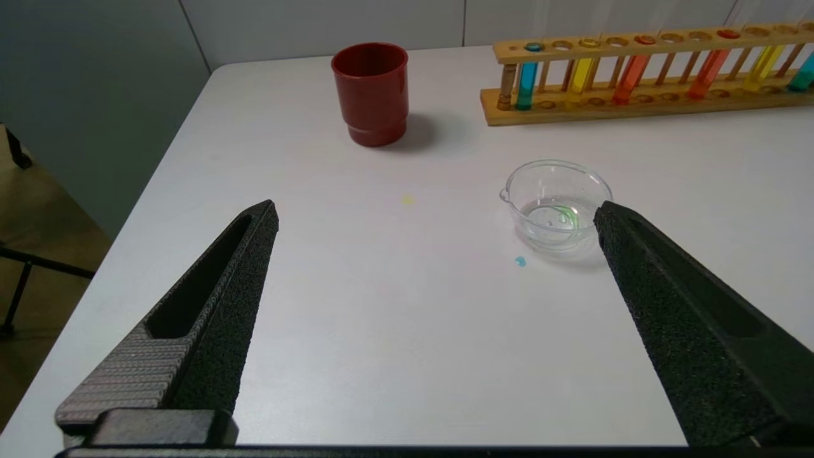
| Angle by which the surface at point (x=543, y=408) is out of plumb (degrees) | 90 |
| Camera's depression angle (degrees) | 49 |
